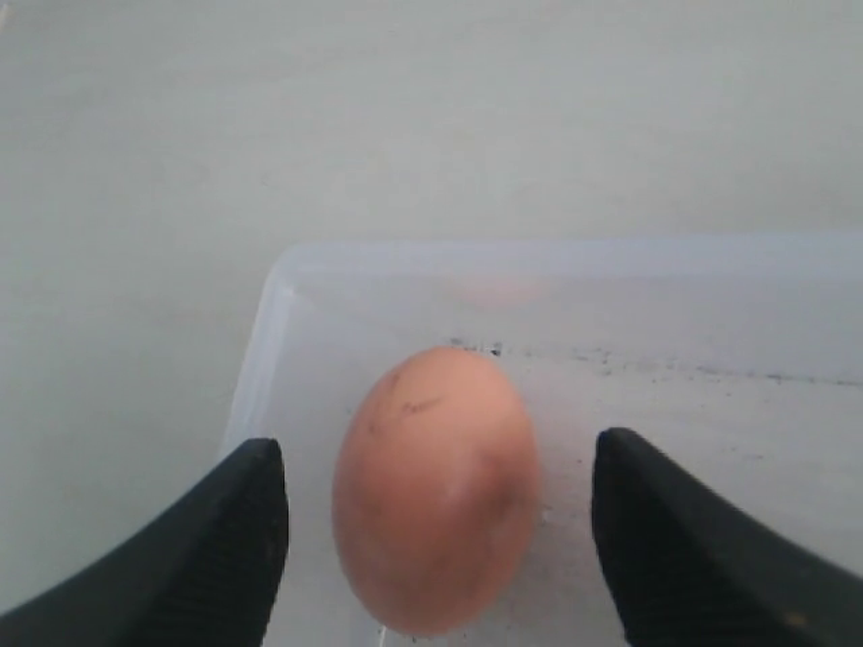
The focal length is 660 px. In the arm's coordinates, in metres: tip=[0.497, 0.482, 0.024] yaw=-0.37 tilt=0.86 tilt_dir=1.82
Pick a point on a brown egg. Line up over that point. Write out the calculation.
Brown egg: at (433, 491)
Spot straight below the gripper: (441, 485)
Offset right in the picture ≈ -0.002 m
Offset up in the picture ≈ -0.001 m
Picture right, in the arm's axes = (cos(yaw), sin(yaw)) = (cos(-0.37), sin(-0.37)) = (0.932, -0.362)
Picture up, in the arm's axes = (-sin(yaw), cos(yaw)) = (0.362, 0.932)
Move = offset right × picture right + offset up × picture up = -0.002 × (0.932, -0.362) + (-0.001) × (0.362, 0.932) = (-0.002, 0.000) m
Target = tip + move = (0.497, 0.482) + (-0.002, 0.000) = (0.495, 0.482) m
Length of the move = √((-0.002)² + 0.000²) = 0.002 m
Lined up before the move (within 0.02 m)? 0.002 < 0.02, so yes
